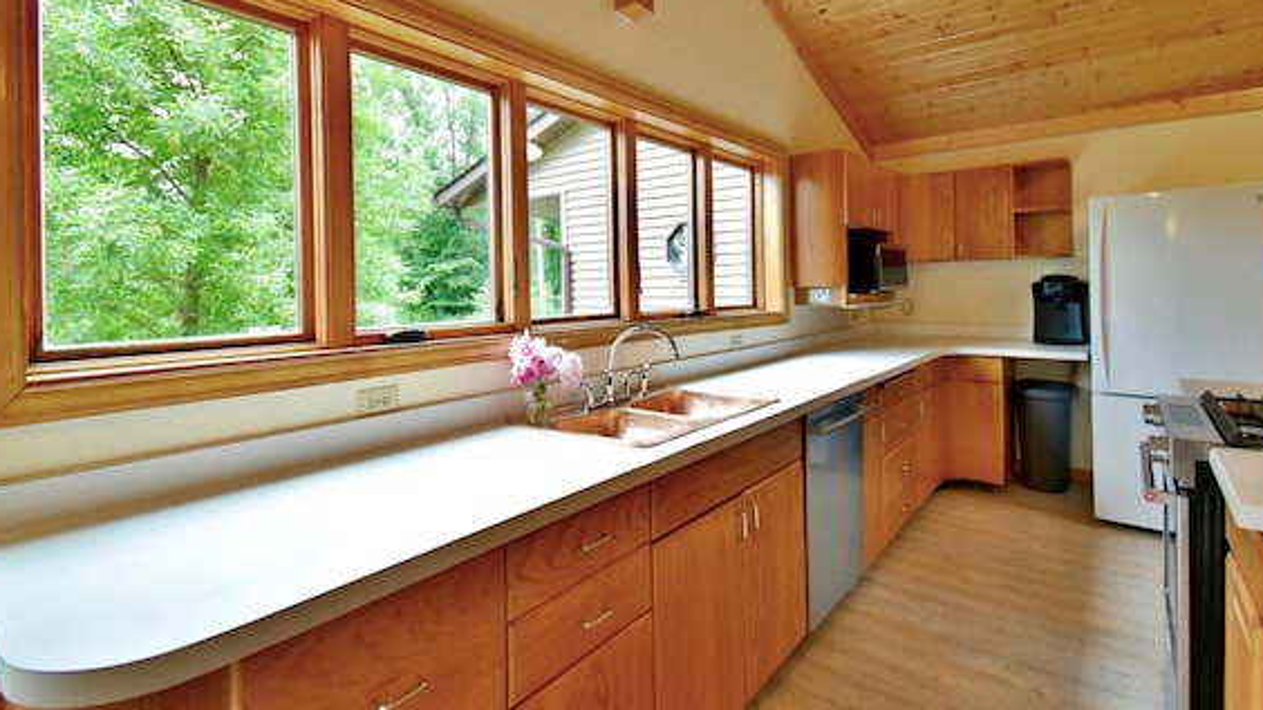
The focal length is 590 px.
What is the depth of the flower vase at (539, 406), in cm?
187.5
